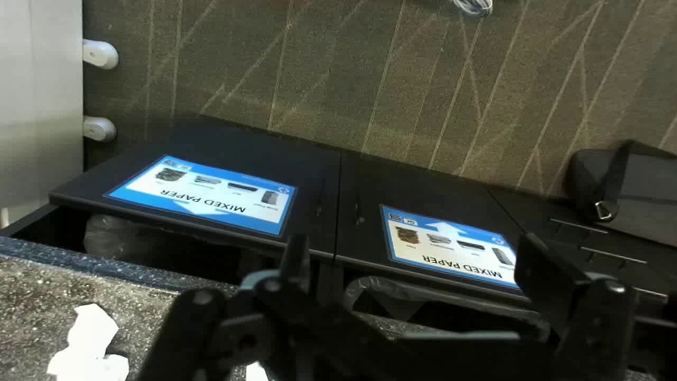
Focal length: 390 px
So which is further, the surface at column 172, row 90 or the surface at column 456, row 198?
The surface at column 172, row 90.
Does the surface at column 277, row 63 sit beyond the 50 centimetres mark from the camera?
Yep.
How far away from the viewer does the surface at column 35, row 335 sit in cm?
48.1 centimetres.
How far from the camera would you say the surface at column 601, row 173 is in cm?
115.1 centimetres.
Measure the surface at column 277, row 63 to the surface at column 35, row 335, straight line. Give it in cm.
90.5 centimetres.
